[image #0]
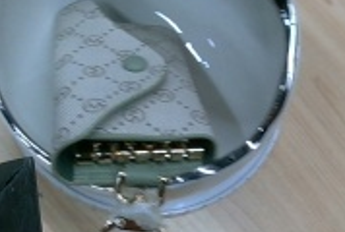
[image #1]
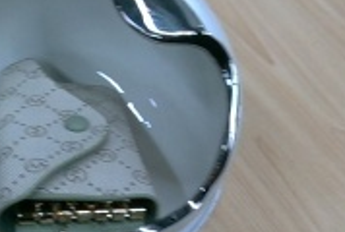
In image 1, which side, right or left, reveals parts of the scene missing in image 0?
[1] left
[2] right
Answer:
2
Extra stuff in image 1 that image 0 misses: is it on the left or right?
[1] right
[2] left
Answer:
1
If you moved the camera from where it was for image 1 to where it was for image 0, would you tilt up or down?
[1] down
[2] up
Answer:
1
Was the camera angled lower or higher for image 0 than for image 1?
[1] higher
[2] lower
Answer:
2
